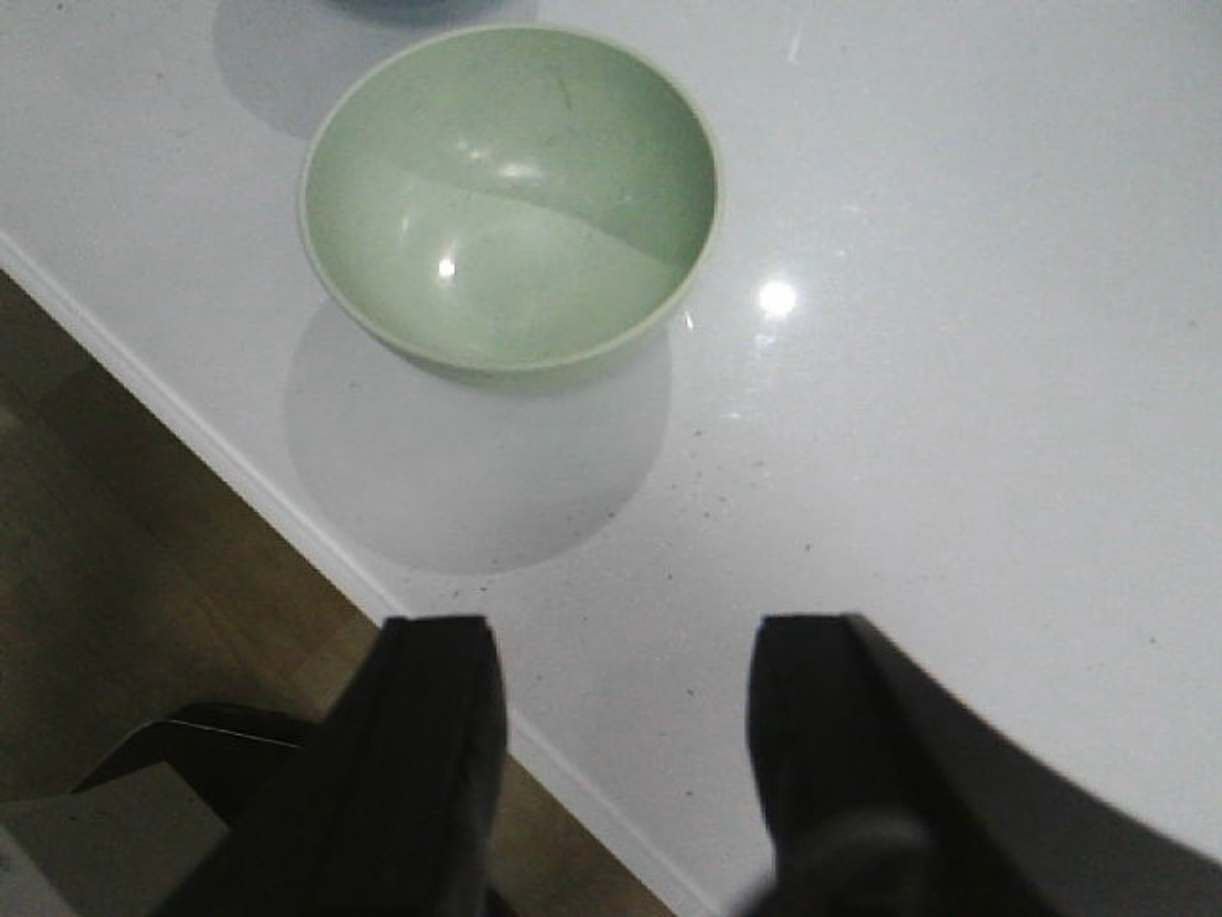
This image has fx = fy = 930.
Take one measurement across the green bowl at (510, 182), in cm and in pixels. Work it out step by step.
True size: about 12.8 cm
Edge pixels: (300, 204), (716, 204)
Apparent size = 716 - 300 = 416 px
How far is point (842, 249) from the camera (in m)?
0.353
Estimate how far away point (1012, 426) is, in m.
0.321
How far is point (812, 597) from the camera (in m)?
0.298
